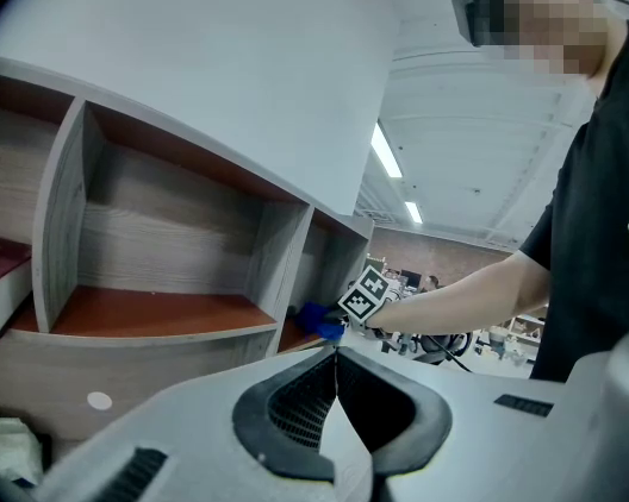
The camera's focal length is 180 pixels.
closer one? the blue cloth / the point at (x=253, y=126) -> The point at (x=253, y=126).
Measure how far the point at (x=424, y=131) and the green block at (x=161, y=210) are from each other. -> Green block not visible.
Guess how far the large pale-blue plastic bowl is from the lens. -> Not in the image.
